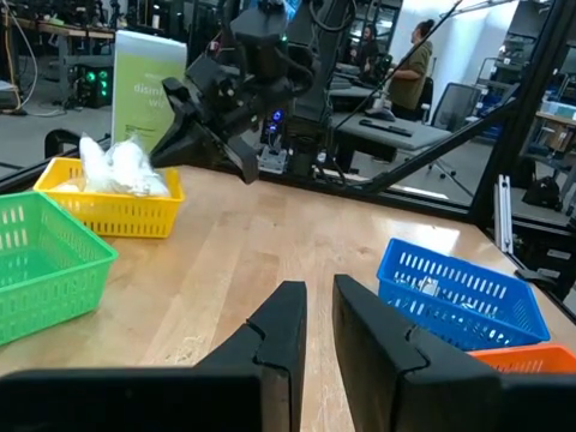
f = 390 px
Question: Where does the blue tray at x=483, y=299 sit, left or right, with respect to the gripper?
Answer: right

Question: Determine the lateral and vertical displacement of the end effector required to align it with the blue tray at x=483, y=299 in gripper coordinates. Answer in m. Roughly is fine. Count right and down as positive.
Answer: [0.22, 0.18]

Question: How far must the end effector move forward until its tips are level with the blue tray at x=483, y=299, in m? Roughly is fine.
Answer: 0.29

